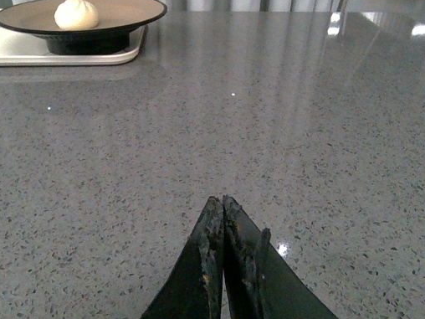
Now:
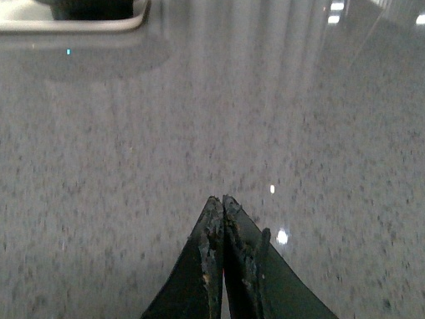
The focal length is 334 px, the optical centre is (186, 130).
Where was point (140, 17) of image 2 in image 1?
[136, 49]
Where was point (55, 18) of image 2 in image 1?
[51, 52]
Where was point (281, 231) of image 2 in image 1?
hidden
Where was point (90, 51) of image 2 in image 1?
[87, 84]
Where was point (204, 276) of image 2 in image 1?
on the gripper
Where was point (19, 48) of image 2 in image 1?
[15, 81]
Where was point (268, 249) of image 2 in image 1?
on the gripper
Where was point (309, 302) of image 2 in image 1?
on the gripper
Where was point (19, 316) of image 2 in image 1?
out of view
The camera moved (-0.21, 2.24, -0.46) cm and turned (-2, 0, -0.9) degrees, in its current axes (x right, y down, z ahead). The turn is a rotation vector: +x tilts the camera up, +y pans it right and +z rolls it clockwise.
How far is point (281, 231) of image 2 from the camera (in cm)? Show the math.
Same point in image 1: hidden, so can't triangulate
Depth: about 16.1 cm
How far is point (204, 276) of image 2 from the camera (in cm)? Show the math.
Same point in image 1: it moves with the camera, so can't triangulate
Depth: about 6.7 cm
